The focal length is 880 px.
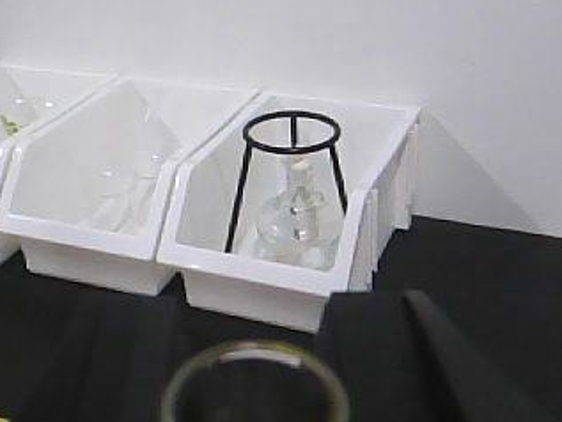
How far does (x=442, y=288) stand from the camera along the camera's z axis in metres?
0.748

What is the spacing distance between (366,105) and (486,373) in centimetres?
73.4

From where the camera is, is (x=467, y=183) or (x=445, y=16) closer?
(x=445, y=16)

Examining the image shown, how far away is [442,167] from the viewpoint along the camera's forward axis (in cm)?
82.7

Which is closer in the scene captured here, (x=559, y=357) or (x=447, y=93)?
(x=559, y=357)

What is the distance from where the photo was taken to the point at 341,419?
0.091 m

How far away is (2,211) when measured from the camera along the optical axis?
741 mm

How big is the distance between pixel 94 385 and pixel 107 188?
792 mm

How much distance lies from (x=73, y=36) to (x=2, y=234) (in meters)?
0.243

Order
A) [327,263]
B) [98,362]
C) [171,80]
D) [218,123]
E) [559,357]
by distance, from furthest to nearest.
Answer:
[171,80], [218,123], [327,263], [559,357], [98,362]

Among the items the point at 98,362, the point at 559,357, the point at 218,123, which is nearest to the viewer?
the point at 98,362

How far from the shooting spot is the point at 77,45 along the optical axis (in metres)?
0.911

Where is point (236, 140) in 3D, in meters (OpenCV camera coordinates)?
(-0.039, -0.061, 0.764)

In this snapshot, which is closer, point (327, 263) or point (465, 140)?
point (327, 263)

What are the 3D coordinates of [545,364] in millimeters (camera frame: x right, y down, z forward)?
(190, 109, 659)

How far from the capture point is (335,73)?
2.691 feet

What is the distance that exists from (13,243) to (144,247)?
17.6cm

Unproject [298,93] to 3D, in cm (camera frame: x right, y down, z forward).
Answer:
(1.7, -11.5, 84.4)

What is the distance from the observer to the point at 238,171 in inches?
30.01

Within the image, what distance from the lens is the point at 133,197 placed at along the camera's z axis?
884 millimetres

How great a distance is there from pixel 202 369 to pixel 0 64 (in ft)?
3.008

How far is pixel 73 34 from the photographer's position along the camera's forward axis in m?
0.906

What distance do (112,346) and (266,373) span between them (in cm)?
1.9
